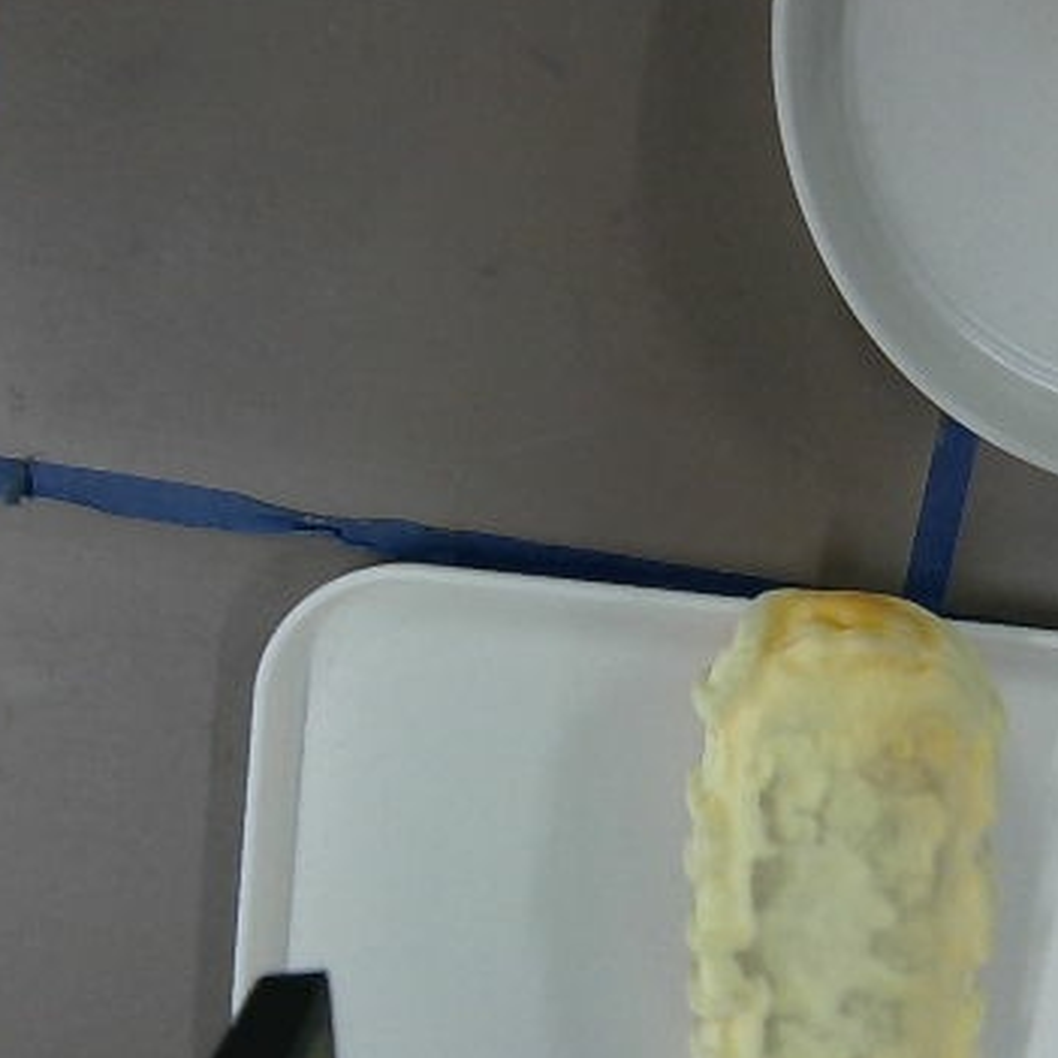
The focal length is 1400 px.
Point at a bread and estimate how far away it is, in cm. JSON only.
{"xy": [854, 715], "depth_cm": 29.4}
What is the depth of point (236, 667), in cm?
33.5
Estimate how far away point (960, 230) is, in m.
0.318
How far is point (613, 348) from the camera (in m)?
0.325
